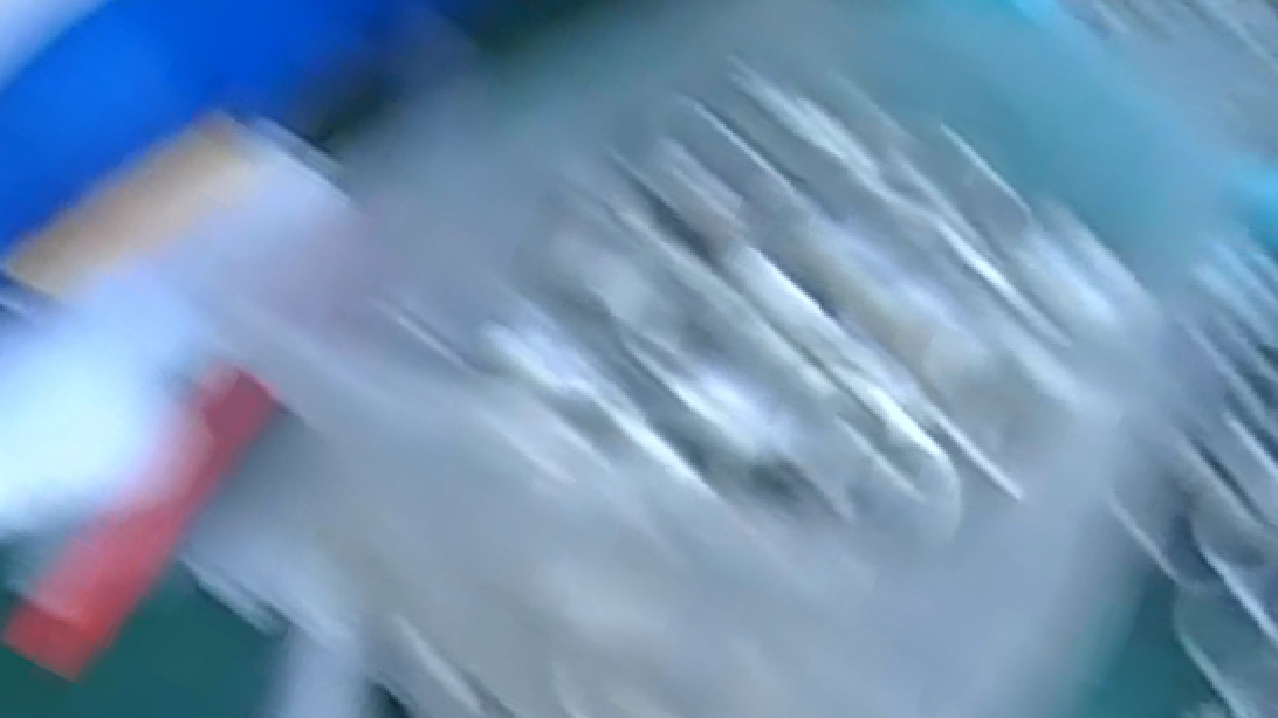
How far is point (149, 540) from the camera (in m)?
0.379
